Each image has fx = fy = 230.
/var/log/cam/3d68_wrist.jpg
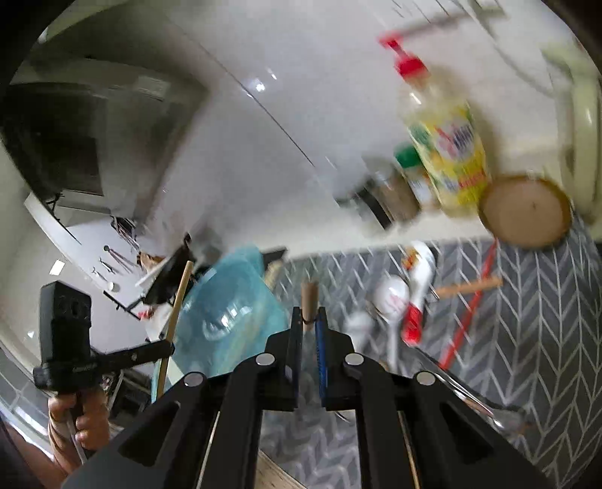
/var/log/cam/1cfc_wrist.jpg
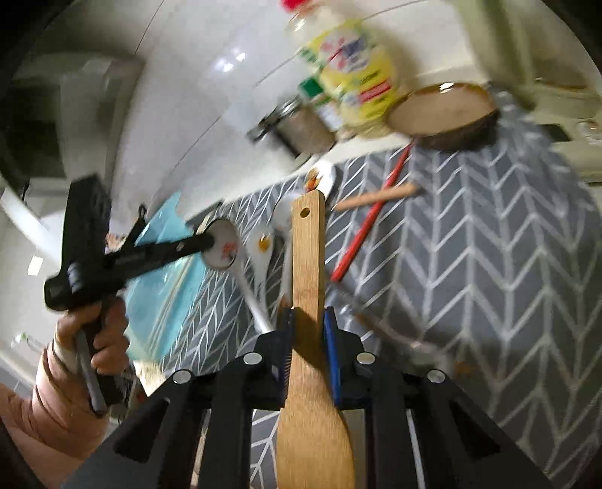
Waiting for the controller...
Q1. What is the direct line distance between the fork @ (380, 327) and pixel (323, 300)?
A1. 5.5 centimeters

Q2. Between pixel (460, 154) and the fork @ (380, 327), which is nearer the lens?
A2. the fork @ (380, 327)

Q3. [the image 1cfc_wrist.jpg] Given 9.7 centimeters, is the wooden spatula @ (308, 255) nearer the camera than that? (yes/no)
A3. no

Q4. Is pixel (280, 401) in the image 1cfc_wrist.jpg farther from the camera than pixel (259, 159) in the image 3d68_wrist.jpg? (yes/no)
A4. no

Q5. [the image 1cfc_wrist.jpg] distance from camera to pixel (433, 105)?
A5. 21.0 centimeters

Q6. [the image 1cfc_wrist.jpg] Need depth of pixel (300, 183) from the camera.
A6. 32.1 centimeters

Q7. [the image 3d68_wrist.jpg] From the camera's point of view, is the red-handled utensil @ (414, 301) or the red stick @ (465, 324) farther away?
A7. the red-handled utensil

